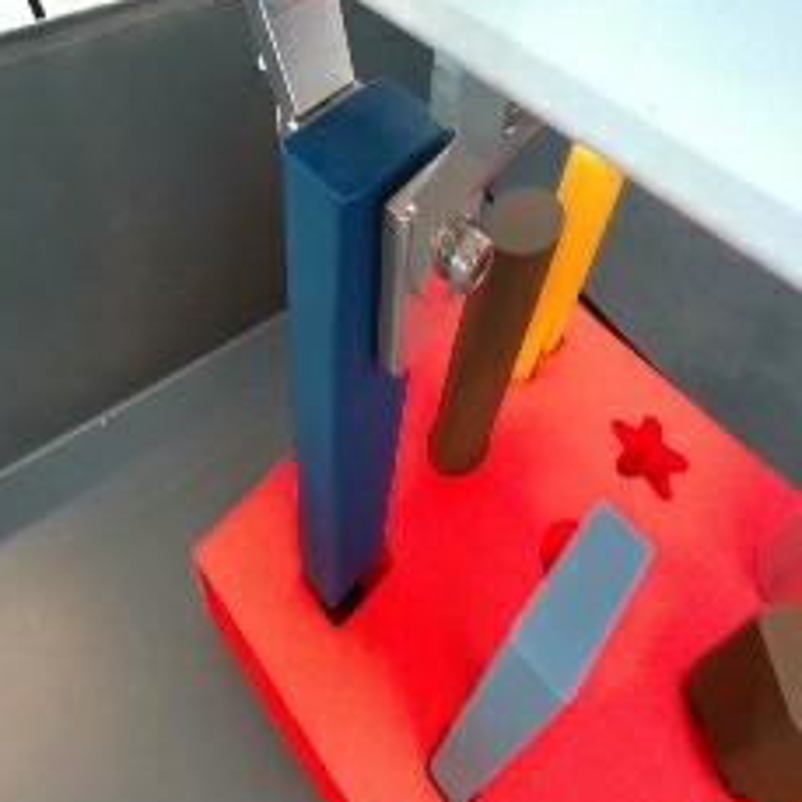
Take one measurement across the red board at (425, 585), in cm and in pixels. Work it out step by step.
True size ≈ 24.0 cm
Edges: (205, 588), (754, 582)
Size in the image = √((754 − 205)² + (588 − 582)²) = 549 px
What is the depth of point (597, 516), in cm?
13.4
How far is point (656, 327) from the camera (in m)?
0.355
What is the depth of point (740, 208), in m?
0.061
